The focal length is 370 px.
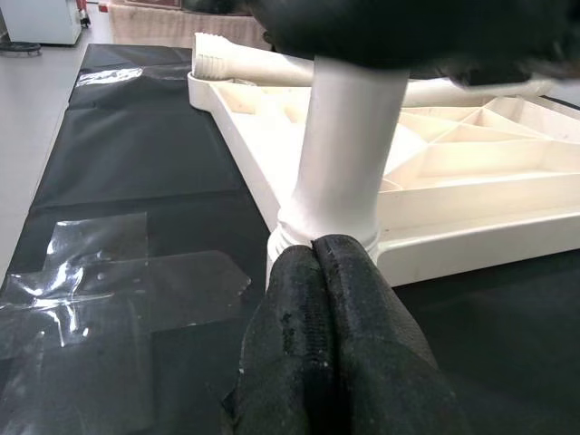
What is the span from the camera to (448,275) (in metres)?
0.21

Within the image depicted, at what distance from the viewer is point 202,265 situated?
0.713 ft

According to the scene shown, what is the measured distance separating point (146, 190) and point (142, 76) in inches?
10.00

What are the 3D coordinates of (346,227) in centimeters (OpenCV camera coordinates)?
(1.8, 0.4, 13.3)

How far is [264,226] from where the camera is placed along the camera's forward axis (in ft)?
0.84

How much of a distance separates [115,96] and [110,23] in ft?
2.63

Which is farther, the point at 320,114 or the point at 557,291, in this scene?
the point at 557,291

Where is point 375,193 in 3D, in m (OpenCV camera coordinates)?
(0.029, -0.009, 0.133)

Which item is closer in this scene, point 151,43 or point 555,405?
point 555,405

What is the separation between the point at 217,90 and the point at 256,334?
0.33 meters

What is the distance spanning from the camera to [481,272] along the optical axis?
0.758 ft

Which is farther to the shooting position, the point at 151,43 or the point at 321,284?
the point at 151,43

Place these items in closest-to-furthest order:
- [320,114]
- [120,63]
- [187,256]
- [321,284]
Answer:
1. [321,284]
2. [320,114]
3. [187,256]
4. [120,63]

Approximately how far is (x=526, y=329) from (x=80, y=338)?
0.23 meters

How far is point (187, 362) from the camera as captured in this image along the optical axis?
164 mm

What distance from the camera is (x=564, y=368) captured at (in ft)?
0.61

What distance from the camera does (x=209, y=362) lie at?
166 mm

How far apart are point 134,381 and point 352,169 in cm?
12.5

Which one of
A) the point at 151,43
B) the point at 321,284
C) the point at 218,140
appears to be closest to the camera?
the point at 321,284

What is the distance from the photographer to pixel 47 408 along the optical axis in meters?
0.14

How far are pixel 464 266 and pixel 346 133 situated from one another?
142 mm

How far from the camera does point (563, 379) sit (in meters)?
0.18

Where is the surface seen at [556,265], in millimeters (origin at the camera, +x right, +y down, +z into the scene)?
(176, 32, 249)
